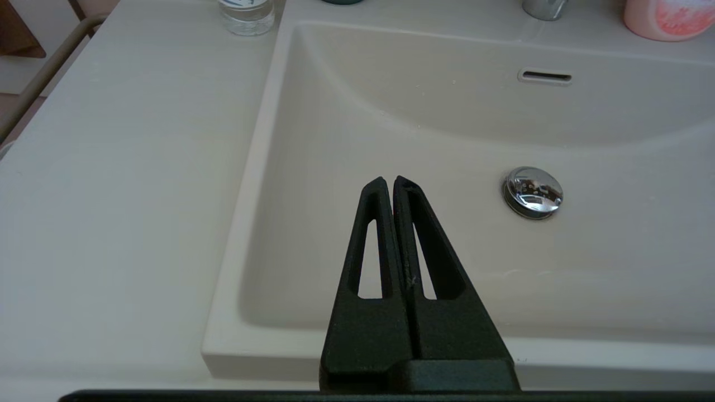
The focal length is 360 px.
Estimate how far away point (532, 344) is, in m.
0.202
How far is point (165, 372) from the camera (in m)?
0.243
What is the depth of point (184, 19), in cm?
44.8
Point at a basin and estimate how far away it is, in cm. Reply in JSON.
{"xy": [447, 129], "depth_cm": 46.3}
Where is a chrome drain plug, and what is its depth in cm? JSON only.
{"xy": [533, 192], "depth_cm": 42.4}
